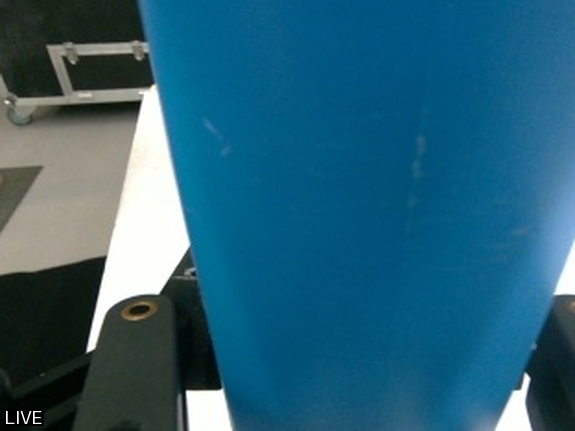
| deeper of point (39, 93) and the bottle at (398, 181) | Point (39, 93) |
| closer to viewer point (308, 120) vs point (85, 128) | Point (308, 120) |
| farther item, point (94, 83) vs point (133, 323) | Point (94, 83) |
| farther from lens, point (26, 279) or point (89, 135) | Point (89, 135) |
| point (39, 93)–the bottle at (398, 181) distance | 2.24 meters |
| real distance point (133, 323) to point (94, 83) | 2.09 meters |
